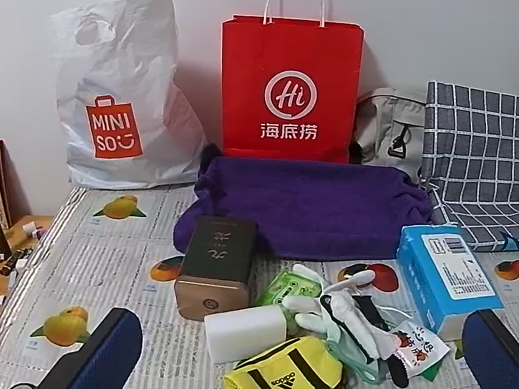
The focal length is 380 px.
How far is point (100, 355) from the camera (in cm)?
8.0
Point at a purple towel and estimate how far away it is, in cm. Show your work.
Position in the image: (310, 209)
Edge pixels: (196, 199), (430, 215)
Span in the image = √((430 − 196)² + (215 − 199)²) = 235 px
Physical span ≈ 36.4 cm
Depth = focal length × physical span / span in the image = 380 × 36.4 / 235 = 58.9 cm
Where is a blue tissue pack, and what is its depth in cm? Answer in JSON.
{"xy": [450, 285], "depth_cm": 42.0}
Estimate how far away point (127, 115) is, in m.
0.513
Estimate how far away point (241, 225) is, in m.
0.474
